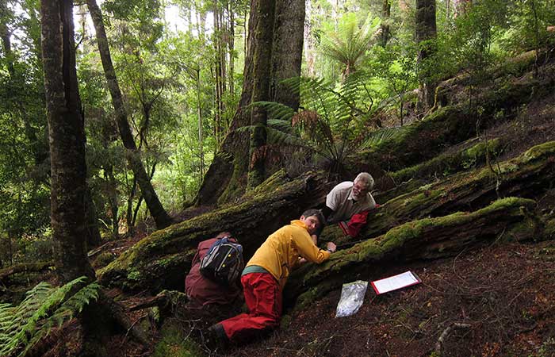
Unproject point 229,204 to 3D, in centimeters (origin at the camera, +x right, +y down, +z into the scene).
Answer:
(-83, 44, 569)

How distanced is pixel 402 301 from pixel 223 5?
11305 mm

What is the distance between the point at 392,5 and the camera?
1728 cm

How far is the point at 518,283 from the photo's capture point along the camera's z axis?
229 centimetres

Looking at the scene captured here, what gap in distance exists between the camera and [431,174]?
500cm

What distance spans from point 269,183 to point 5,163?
5761 millimetres

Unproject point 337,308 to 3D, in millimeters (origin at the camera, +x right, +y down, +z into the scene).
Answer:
(544, 1177, 2996)

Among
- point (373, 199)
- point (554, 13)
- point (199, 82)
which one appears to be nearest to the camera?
point (373, 199)

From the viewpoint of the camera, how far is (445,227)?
3109 mm

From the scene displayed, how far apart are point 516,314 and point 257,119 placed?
190 inches

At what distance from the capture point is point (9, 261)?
743 centimetres

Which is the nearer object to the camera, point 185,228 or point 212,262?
point 212,262

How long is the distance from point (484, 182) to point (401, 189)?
1.19 m

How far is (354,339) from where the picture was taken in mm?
2496

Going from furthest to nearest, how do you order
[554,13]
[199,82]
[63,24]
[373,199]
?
[199,82]
[554,13]
[373,199]
[63,24]

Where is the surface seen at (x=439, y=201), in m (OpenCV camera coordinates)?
(1.84, 0.26, 3.73)

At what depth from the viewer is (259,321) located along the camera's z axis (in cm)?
311

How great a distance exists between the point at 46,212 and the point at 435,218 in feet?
25.6

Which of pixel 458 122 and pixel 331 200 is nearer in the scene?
pixel 331 200

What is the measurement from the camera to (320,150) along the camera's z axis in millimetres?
5375

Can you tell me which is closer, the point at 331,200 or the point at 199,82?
the point at 331,200

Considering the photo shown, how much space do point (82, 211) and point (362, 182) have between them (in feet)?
9.50

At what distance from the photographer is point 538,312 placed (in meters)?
1.99
